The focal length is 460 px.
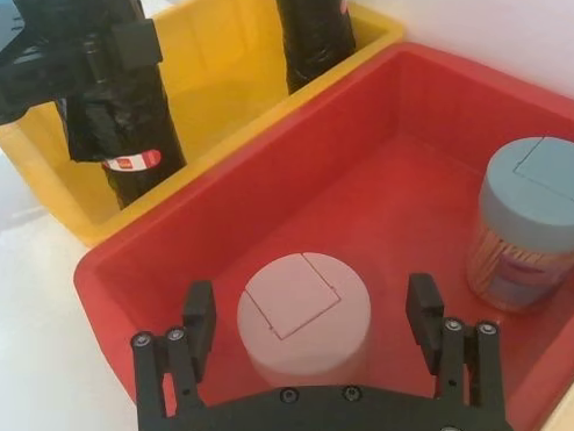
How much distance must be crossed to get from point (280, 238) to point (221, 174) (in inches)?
2.73

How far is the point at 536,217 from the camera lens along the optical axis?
0.571 feet

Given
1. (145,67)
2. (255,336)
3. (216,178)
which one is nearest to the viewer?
(255,336)

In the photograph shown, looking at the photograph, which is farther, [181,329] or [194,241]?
[194,241]

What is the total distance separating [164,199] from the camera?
9.15 inches

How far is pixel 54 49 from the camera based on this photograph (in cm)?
18.0

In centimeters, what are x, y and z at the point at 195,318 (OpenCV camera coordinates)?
(-3.1, 3.5, 15.8)

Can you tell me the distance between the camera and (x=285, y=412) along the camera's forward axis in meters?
0.111

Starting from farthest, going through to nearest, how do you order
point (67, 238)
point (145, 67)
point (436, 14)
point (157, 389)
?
point (67, 238) > point (436, 14) > point (145, 67) > point (157, 389)

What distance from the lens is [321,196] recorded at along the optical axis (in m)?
0.306

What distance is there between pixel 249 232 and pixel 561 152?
168 mm

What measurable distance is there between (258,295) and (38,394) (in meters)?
0.167

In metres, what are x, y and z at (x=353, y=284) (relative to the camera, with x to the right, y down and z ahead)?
(0.025, 0.025, 0.168)

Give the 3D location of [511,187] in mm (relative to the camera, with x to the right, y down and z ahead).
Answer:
(92, -11, 184)

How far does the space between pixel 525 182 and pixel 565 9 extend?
0.106 meters

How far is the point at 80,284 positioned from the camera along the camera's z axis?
0.681 feet

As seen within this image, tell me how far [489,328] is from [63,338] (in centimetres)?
23.8

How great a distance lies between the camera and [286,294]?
0.563 ft

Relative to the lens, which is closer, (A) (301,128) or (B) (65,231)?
(A) (301,128)

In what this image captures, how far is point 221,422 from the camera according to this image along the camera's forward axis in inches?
4.33

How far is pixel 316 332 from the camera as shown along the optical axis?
0.160m

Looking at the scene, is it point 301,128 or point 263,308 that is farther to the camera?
point 301,128

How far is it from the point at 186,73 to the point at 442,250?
0.850 ft
